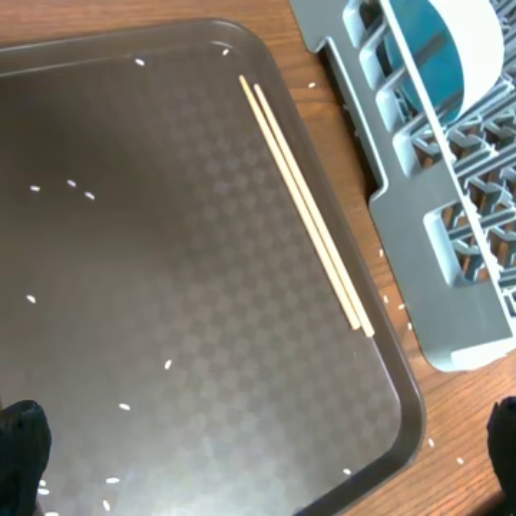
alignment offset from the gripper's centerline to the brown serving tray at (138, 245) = Left by 3.9 in, then down by 2.8 in.
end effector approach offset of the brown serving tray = 9.6 in.
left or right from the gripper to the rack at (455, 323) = Right.
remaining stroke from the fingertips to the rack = 9.4 in.
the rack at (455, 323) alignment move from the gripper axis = Right by 5.8 in, then down by 5.3 in.
